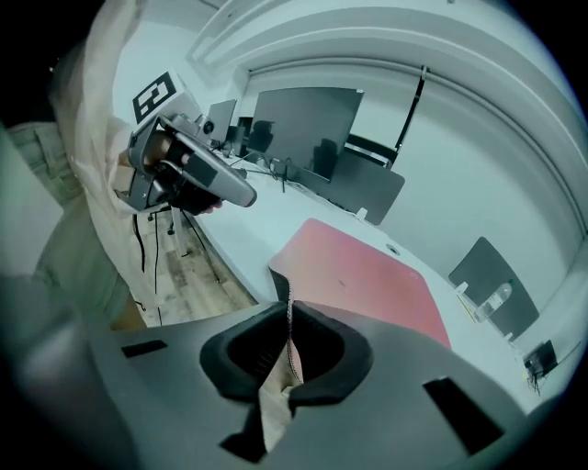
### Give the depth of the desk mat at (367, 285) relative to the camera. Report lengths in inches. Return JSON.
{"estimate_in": 9.8}

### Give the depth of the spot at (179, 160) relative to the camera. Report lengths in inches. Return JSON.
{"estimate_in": 4.1}

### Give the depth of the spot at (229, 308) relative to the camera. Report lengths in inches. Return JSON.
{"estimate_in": 31.2}

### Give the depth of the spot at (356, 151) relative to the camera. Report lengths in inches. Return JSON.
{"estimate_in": 30.3}

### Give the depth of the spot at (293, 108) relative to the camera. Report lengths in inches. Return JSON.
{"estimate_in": 18.8}

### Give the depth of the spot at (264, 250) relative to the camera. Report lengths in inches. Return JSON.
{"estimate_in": 10.0}

